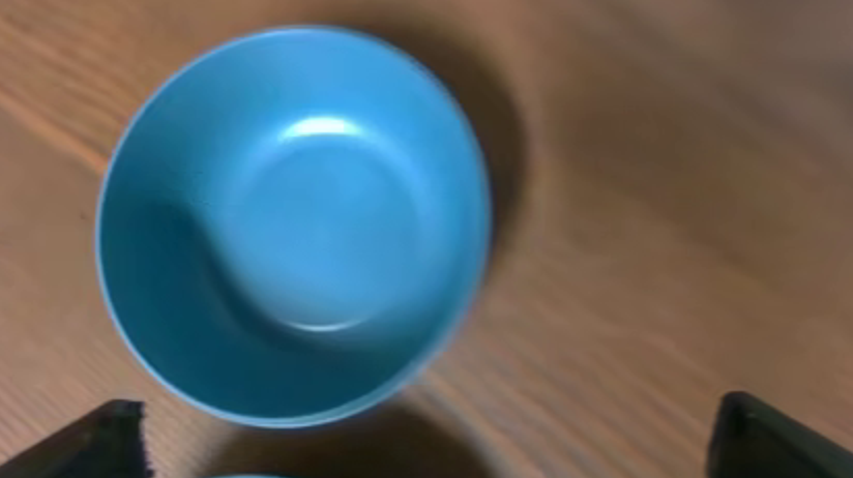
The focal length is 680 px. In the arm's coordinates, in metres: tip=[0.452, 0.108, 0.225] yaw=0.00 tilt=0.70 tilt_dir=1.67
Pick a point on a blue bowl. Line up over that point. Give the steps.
Blue bowl: pixel (292, 212)
Going straight down, the gripper lands at: (453, 382)
Gap right in the picture ≈ -0.082 m
Gap up in the picture ≈ 0.083 m
Picture right, in the arm's axes = (cos(yaw), sin(yaw)) = (cos(0.00), sin(0.00)) = (1.000, 0.000)
Picture up, in the arm's axes = (-sin(yaw), cos(yaw)) = (0.000, 1.000)
Move = gap right * picture right + gap up * picture up = -0.082 * (1.000, 0.000) + 0.083 * (0.000, 1.000) = (-0.082, 0.083) m
Target = tip + move = (0.452, 0.108) + (-0.082, 0.083) = (0.370, 0.191) m
Length of the move = sqrt((-0.082)^2 + 0.083^2) = 0.117 m
Lined up before the move (within 0.02 m)? 0.117 >= 0.02, so no
